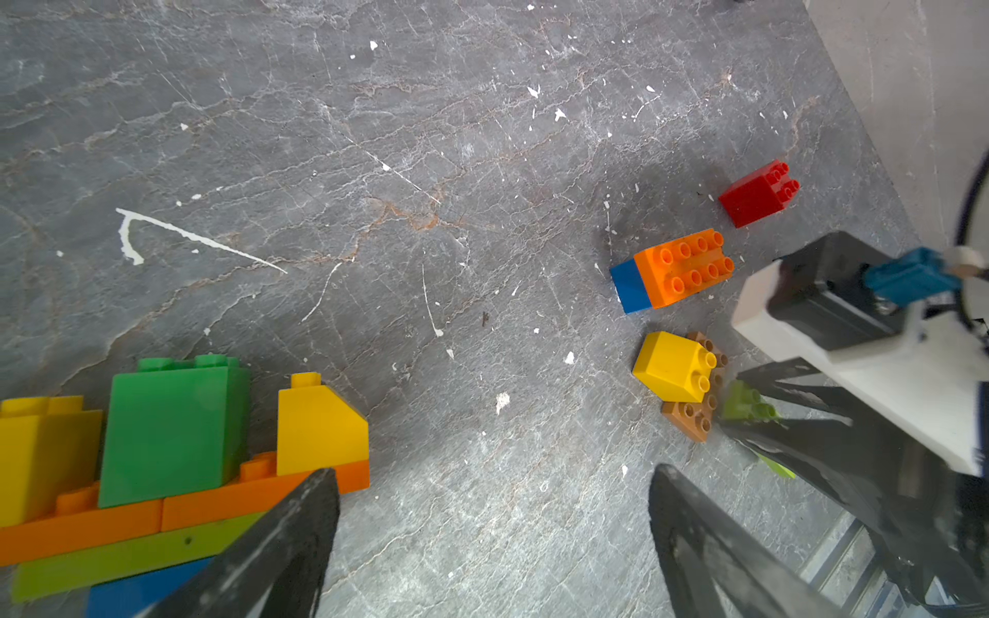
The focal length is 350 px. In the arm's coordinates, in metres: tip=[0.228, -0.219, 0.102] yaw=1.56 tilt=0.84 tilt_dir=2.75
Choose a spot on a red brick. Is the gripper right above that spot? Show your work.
Red brick: at (761, 193)
Spot straight below the gripper: (427, 454)
Error right in the picture ≈ 0.253 m
Error up in the picture ≈ 0.173 m
Picture right, in the arm's axes = (cos(yaw), sin(yaw)) = (cos(1.56), sin(1.56)) = (0.011, 1.000)
Picture up, in the arm's axes = (-sin(yaw), cos(yaw)) = (-1.000, 0.011)
Move = error right * picture right + error up * picture up = 0.253 * (0.011, 1.000) + 0.173 * (-1.000, 0.011) = (-0.170, 0.255) m
Target = tip + move = (0.228, -0.219) + (-0.170, 0.255) = (0.058, 0.036) m
Distance to move = sqrt((-0.170)^2 + 0.255^2) = 0.306 m
Lined up (within 0.02 m)? 0.306 >= 0.02, so no
